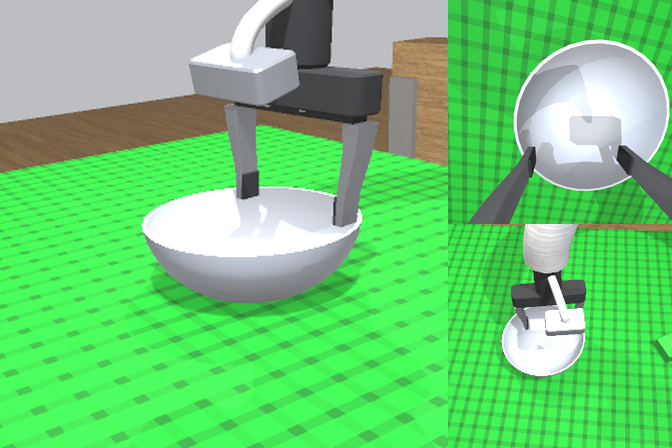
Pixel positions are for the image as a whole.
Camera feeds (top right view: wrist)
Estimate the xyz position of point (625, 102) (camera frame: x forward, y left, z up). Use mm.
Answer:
(145, -92, 14)

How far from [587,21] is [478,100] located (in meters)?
0.19

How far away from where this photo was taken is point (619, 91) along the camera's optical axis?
0.14 metres

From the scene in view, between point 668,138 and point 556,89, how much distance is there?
0.22 metres

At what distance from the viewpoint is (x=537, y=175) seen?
0.608 feet

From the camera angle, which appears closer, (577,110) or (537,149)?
(537,149)

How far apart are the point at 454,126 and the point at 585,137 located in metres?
0.21

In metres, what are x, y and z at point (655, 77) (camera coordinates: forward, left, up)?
(0.104, -0.097, 0.035)

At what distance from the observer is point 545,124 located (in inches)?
5.96

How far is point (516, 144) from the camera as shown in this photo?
17.0 cm

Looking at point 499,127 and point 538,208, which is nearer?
point 499,127

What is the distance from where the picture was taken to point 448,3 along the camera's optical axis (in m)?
0.13

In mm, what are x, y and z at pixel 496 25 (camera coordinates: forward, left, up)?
(133, 82, 112)

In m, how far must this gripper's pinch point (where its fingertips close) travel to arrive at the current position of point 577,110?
0.07

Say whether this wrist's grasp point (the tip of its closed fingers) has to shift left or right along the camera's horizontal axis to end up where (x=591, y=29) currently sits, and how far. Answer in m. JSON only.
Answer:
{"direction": "right", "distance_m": 0.023}

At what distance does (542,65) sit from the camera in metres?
0.10

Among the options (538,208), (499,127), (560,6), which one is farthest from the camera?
(538,208)

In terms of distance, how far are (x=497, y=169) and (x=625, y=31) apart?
29.2cm

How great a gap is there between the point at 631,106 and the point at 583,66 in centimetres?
8.6

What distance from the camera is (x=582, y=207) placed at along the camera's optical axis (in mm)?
206

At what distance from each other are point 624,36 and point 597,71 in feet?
0.22

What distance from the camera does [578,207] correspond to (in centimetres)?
20.6

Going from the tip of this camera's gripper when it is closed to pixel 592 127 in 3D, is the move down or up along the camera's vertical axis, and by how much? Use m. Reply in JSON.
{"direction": "up", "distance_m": 0.021}

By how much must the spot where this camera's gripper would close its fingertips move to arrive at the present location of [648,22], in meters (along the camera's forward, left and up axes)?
(0.027, -0.103, 0.169)

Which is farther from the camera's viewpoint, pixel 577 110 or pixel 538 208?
pixel 538 208

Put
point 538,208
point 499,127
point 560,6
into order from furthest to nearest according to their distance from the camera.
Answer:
point 538,208 → point 499,127 → point 560,6

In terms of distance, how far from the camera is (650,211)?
0.716 feet
